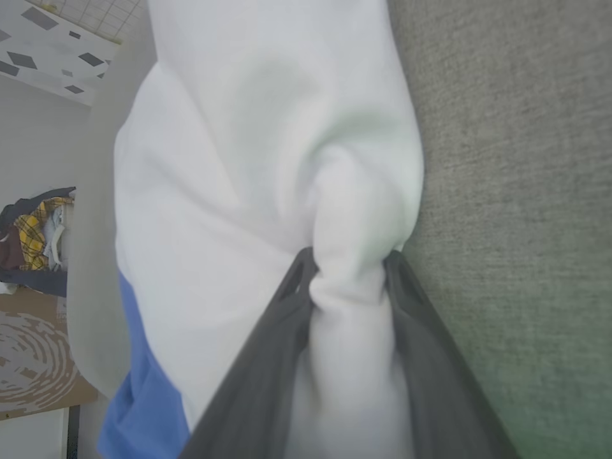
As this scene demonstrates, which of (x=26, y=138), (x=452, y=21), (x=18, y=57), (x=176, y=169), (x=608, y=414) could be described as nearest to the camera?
(x=608, y=414)

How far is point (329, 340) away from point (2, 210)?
1.892 metres

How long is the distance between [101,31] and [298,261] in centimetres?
135.0

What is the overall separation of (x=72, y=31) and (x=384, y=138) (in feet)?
4.565

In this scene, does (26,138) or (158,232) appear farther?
(26,138)

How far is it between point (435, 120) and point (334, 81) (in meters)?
0.035

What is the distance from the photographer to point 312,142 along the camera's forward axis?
0.098 meters

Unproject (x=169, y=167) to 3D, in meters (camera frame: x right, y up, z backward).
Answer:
(-0.055, 0.025, -0.136)

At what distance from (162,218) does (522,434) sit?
14.7cm

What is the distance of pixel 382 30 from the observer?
0.318 ft

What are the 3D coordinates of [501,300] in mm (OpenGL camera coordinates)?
(56, -20, -84)

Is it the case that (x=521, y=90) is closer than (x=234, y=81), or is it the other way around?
(x=521, y=90)

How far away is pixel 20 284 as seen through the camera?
4.087 feet

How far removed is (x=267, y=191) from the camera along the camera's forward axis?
0.109 meters

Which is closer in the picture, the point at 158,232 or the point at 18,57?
the point at 158,232

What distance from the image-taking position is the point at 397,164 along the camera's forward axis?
0.094m

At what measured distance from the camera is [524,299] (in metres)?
0.080

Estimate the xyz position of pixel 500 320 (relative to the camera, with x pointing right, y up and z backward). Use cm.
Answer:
(5.6, -2.6, -8.4)

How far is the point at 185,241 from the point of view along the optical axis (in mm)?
131

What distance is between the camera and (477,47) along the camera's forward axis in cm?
9.0

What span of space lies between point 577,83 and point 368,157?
5.7 cm

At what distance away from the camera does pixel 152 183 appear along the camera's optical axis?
0.470 ft

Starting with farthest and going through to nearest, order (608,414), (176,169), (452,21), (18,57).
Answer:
(18,57) > (176,169) > (452,21) > (608,414)
